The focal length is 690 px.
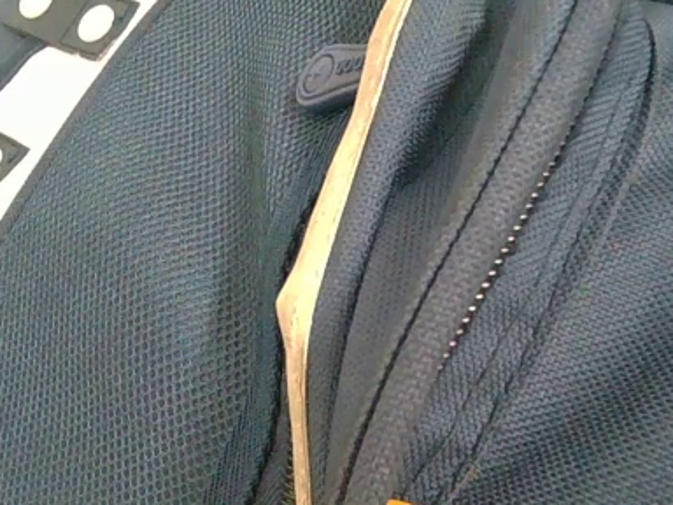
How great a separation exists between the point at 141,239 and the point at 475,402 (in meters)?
0.077

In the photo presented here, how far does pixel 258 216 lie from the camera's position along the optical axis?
136mm

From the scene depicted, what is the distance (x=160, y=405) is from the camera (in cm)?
13.0

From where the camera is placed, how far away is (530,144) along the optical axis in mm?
96

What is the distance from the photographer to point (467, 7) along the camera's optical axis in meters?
0.115

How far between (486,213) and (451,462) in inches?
1.66

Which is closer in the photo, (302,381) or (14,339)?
(302,381)

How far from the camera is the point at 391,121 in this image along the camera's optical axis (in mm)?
109

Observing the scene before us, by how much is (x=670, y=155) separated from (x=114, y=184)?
0.111m

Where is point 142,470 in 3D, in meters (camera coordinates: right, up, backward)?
(-0.036, -0.041, -0.126)

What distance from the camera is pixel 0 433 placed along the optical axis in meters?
0.141

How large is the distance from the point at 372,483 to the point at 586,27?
72mm

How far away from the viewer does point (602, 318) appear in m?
0.115

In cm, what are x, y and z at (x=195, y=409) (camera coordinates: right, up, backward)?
(-2.7, -3.0, -12.8)

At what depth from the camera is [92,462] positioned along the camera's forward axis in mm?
130

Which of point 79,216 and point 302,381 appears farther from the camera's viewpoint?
point 79,216

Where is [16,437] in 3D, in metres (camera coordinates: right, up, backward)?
(-0.066, -0.038, -0.139)

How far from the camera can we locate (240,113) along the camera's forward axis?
14.4 centimetres

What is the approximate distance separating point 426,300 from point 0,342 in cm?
10.8

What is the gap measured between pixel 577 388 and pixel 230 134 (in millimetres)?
84
